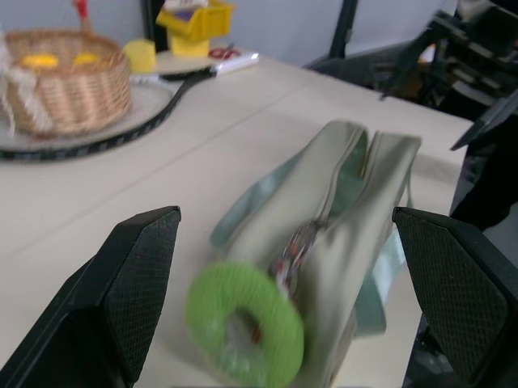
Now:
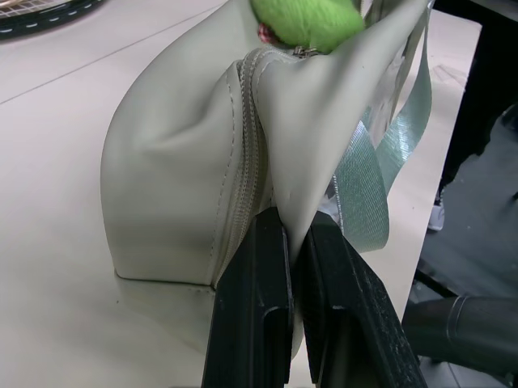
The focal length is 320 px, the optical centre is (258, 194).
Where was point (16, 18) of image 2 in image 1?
[111, 137]
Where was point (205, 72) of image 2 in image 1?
[268, 222]
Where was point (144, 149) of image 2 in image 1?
hidden
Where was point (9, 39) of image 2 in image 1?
[104, 152]
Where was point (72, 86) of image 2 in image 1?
[151, 190]
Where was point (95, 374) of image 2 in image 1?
out of view
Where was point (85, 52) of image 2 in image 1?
[158, 161]
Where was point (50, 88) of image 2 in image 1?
[136, 192]
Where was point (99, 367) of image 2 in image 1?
out of view
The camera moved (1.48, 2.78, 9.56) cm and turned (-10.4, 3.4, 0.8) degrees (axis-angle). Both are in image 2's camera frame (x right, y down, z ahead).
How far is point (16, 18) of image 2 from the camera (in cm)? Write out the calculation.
Match in image 1: (111, 137)
Lens distortion: small
Without the rotation = (111, 137) rotated by (10.4, -3.4, -0.8) degrees = (78, 74)
Parallax in x = 78 - 16 = 62 px
Pixels from centre = 78 - 258 = -180 px
Depth = (focal length × move right - pixels from centre × move ahead) / parallax = (320 × 1.48 - (-180) × 9.56) / 62 = (473.6 - (-1720.8)) / 62 = 2194.4 / 62 = 35.4 cm
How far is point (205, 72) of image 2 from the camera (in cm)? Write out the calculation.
Match in image 1: (268, 222)
Lens distortion: small
Without the rotation = (268, 222) rotated by (10.4, -3.4, -0.8) degrees = (249, 164)
Parallax in y = 164 - 72 = 92 px
Pixels from centre = 164 - 194 = -30 px
Depth = (focal length × move down - pixels from centre × move ahead) / parallax = (320 × 2.78 - (-30) × 9.56) / 92 = (889.6 - (-286.8)) / 92 = 1176.4 / 92 = 12.8 cm
